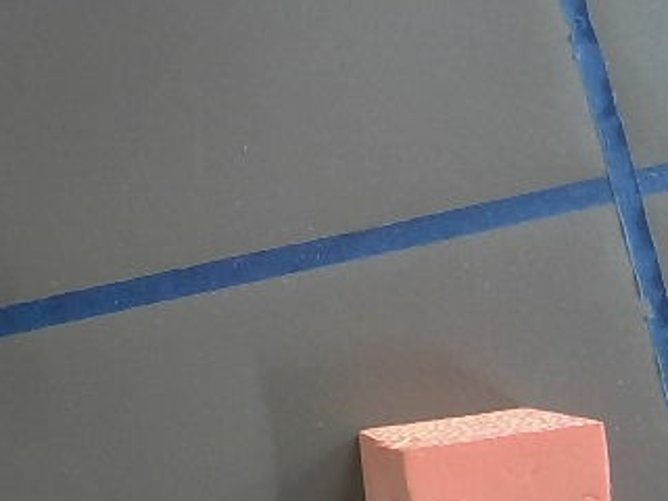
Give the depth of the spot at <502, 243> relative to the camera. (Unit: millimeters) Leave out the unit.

347

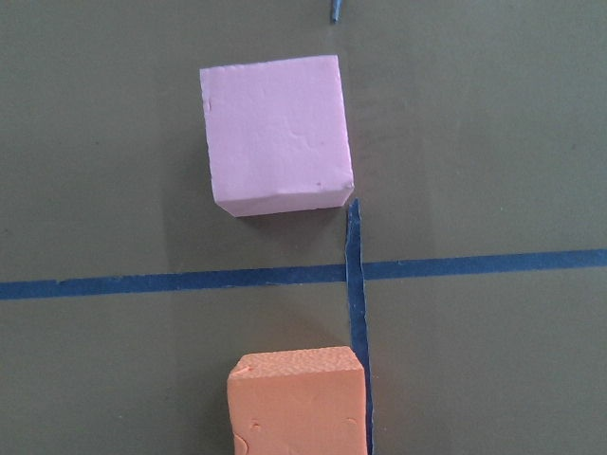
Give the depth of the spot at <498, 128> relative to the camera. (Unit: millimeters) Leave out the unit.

257

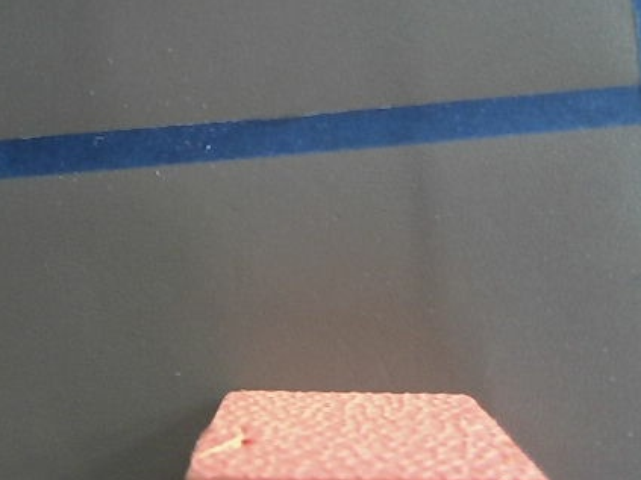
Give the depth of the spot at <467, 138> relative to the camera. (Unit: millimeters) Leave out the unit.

175

